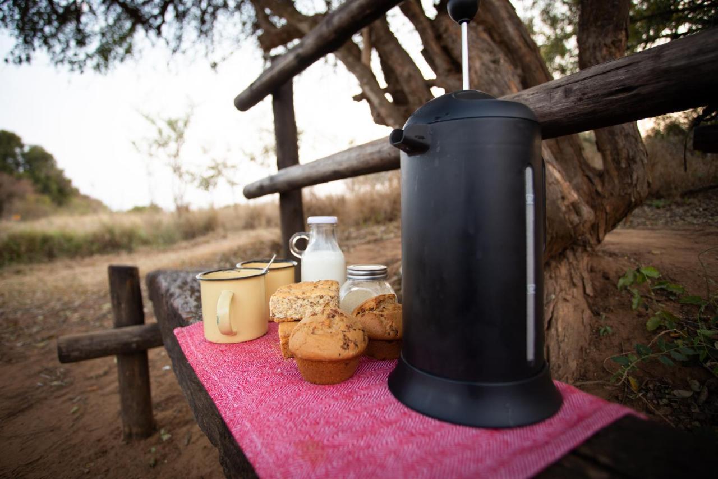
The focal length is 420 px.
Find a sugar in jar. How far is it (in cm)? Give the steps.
Location: (363, 286)
Endpoints: (339, 302), (386, 269)
Size in pixels = sqrt((386 - 339)^2 + (302 - 269)^2) = 57 px
Actual size ≈ 7.3 cm
Distance from the camera = focal length * actual size / size in pixels = 420 * 7.3 / 57 = 53.8 cm
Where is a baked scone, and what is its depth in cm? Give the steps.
Location: (327, 346)
Endpoints: (302, 376), (353, 319)
Size in pixels = sqrt((353 - 302)^2 + (376 - 319)^2) = 76 px
Actual size ≈ 7.8 cm
Distance from the camera = focal length * actual size / size in pixels = 420 * 7.8 / 76 = 43.1 cm
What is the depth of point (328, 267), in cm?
61.4
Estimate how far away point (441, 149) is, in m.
0.356
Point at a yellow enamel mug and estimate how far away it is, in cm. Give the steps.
Location: (233, 305)
Endpoints: (229, 269), (237, 342)
Size in pixels = sqrt((237 - 229)^2 + (342 - 269)^2) = 73 px
Actual size ≈ 9.4 cm
Distance from the camera = focal length * actual size / size in pixels = 420 * 9.4 / 73 = 54.1 cm
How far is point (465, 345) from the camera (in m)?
0.353
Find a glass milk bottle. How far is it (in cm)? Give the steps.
Location: (320, 251)
Endpoints: (314, 217), (326, 279)
Size in pixels = sqrt((326 - 314)^2 + (279 - 217)^2) = 63 px
Actual size ≈ 9.4 cm
Distance from the camera = focal length * actual size / size in pixels = 420 * 9.4 / 63 = 62.7 cm
